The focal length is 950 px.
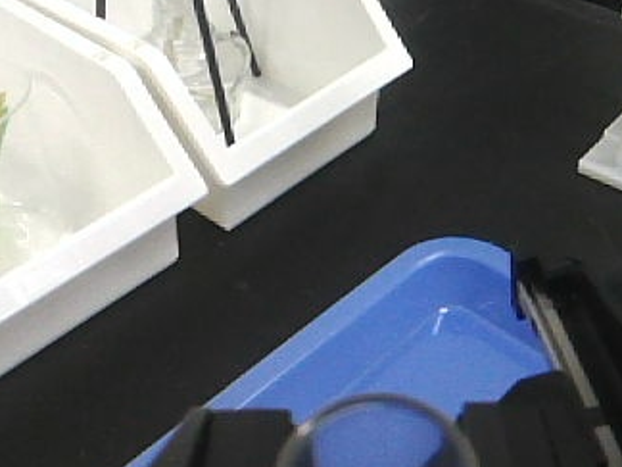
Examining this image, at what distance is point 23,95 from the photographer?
0.53m

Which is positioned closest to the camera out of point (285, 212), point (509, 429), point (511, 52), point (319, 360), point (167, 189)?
point (509, 429)

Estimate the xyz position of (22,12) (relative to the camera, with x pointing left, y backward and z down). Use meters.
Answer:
(0.157, -0.531, -0.121)

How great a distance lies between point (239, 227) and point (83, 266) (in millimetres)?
120

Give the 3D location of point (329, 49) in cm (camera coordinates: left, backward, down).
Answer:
(-1.2, -60.3, -11.8)

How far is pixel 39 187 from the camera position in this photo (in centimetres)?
56.1

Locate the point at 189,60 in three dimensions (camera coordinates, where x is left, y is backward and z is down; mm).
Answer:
(73, -579, -105)

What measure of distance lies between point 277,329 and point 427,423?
39.3 centimetres

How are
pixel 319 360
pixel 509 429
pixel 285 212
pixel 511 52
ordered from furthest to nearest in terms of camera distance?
pixel 511 52 → pixel 285 212 → pixel 319 360 → pixel 509 429

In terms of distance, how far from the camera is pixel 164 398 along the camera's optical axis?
0.47 meters

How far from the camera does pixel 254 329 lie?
19.48 inches

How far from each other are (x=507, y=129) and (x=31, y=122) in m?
0.29

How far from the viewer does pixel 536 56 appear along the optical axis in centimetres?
67.3

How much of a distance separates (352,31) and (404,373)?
0.745ft

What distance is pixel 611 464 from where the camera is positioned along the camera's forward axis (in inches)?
7.30

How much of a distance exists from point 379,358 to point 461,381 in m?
0.04

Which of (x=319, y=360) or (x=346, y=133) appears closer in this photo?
(x=319, y=360)

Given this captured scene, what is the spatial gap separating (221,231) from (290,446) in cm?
45.2

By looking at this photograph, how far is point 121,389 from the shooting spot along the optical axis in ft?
1.55

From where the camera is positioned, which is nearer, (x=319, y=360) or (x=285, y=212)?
(x=319, y=360)

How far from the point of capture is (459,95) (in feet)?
2.11

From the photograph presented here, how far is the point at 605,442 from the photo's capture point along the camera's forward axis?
18.9 cm

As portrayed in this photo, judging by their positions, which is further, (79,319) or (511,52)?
(511,52)
